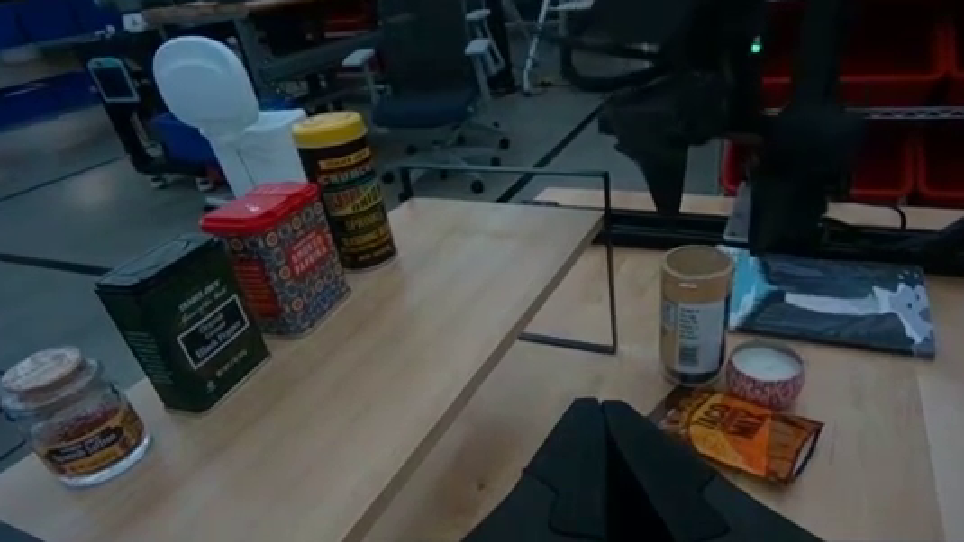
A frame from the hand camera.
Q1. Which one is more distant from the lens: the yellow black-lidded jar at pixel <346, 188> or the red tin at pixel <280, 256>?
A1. The yellow black-lidded jar.

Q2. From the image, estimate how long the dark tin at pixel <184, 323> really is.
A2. 84 mm.

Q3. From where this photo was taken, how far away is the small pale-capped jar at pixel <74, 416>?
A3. 264 mm.

